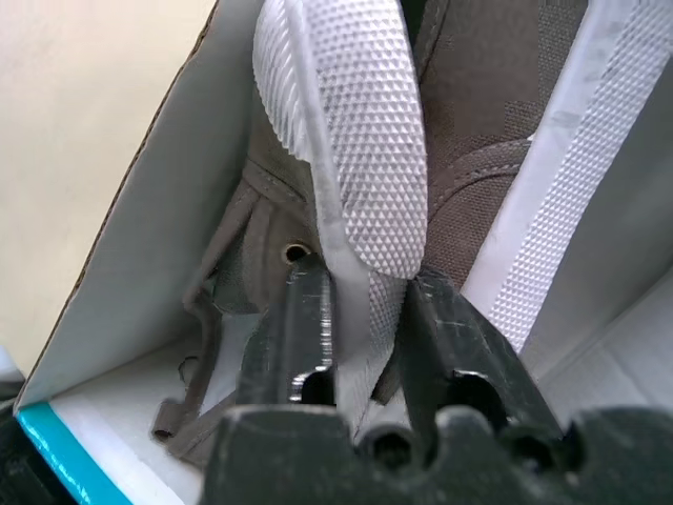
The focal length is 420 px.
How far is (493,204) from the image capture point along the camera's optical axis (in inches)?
3.68

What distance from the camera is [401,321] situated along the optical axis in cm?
8.6

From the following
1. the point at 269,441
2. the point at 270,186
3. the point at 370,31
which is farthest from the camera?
the point at 270,186

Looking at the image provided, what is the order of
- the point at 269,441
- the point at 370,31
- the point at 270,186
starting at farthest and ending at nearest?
the point at 270,186
the point at 370,31
the point at 269,441

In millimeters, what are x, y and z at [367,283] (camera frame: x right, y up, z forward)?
(7, -6, 79)

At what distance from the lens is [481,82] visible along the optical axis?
0.298 ft

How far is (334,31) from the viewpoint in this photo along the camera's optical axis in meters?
0.069

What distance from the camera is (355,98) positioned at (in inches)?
2.79

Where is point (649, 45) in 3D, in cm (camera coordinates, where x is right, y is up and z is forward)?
(6.4, 4.1, 8.3)

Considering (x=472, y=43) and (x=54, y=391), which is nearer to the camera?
(x=472, y=43)

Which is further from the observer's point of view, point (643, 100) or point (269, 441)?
point (643, 100)

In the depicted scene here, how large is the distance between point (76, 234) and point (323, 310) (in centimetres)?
7.9

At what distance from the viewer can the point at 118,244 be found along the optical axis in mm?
111

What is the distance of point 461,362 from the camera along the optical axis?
0.211ft

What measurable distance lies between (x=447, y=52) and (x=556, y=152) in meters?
0.032

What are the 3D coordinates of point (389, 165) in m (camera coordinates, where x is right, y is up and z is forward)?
(0.010, 0.015, 0.074)

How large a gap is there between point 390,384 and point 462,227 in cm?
4.2

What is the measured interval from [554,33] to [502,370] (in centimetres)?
7.1

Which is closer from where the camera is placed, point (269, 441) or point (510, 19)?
point (269, 441)

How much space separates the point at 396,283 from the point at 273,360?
3.0cm

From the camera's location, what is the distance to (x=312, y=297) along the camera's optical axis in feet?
0.239

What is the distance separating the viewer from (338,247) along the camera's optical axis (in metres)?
0.077

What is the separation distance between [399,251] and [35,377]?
0.116 metres
